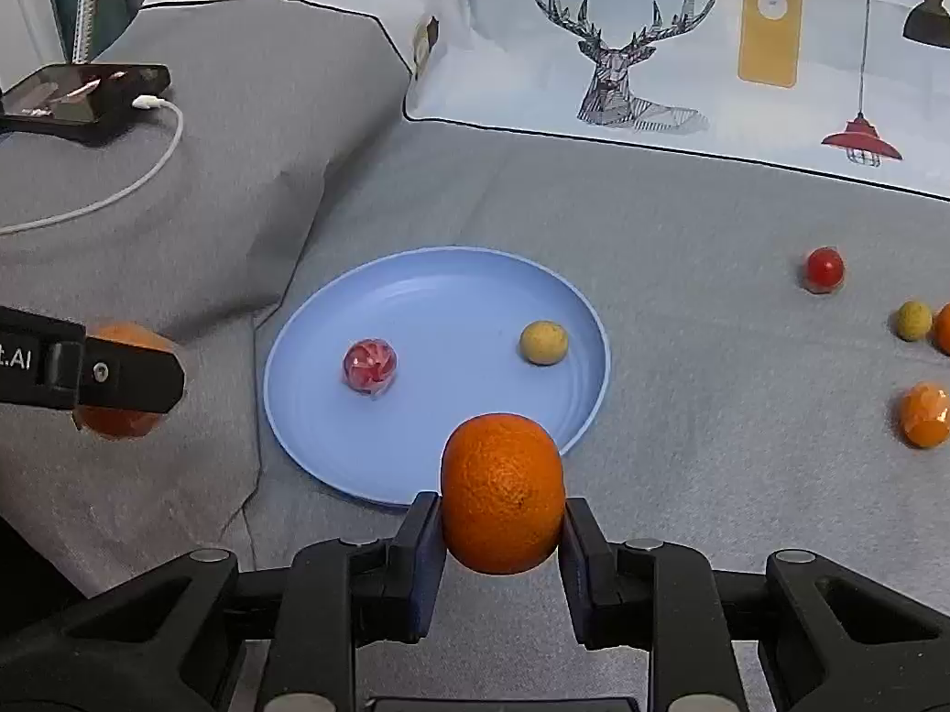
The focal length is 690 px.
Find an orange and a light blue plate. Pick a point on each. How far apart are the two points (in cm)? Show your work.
Orange: at (501, 476), depth ≈ 12.8 cm
Light blue plate: at (451, 311), depth ≈ 44.5 cm
Difference in the image plane ≈ 6.1 cm
Depth difference = 44.5 - 12.8 = 31.7 cm
Total distance = √(difference in the image plane² + depth difference²) = √(6.1² + 31.7²) = 32.3 cm
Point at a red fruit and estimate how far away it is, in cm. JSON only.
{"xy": [822, 269], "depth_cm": 43.8}
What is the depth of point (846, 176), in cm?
54.1
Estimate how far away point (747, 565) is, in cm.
31.2
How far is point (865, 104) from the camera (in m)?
0.582
